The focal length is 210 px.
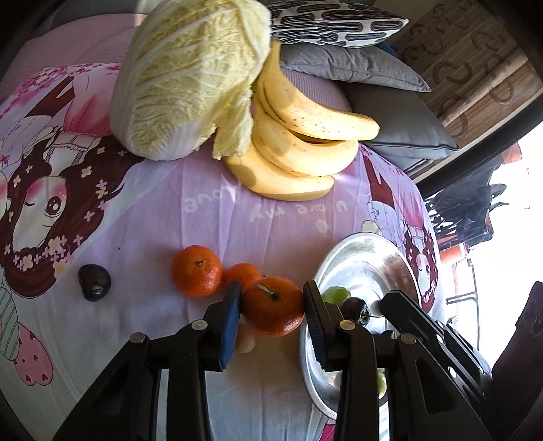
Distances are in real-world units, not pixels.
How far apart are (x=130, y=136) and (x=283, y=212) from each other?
176mm

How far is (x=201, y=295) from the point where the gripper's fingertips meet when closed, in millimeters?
54

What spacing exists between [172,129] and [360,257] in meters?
0.25

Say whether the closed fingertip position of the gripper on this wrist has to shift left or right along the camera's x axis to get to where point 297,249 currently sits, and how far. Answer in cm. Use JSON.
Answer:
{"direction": "right", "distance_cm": 2.9}

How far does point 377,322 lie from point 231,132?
11.08 inches

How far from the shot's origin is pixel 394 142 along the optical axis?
1.316ft

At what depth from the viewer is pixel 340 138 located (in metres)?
0.20

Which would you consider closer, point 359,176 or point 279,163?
point 279,163

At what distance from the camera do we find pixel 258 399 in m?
0.14

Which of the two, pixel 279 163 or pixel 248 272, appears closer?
pixel 248 272

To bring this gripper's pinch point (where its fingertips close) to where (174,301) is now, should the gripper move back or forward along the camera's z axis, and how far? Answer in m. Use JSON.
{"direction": "forward", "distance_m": 0.019}

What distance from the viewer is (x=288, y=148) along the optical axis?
0.611 ft

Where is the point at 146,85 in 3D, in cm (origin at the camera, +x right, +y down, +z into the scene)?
(-7.8, -9.3, 8.9)

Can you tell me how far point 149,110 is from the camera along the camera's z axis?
0.11 metres

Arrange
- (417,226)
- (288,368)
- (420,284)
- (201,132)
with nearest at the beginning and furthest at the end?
(201,132) → (288,368) → (420,284) → (417,226)

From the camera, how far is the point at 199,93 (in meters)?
0.10

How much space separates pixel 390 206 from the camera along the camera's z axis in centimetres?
35.2

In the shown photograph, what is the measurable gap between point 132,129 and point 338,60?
47.5cm

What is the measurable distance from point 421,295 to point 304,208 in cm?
29.0

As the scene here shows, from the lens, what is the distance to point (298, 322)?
0.11 metres

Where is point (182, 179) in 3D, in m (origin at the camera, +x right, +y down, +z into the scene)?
(-0.086, -0.053, 0.186)

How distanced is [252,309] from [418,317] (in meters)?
0.10

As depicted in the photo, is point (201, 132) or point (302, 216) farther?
point (302, 216)

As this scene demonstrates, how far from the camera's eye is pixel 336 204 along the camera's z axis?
28.0 cm

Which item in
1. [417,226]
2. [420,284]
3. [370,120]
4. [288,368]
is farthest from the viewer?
[417,226]

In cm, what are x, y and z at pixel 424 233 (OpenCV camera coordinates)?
(35.3, 0.0, 38.3)

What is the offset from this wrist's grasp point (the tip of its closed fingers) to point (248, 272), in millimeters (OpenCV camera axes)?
(-17, -4, 30)
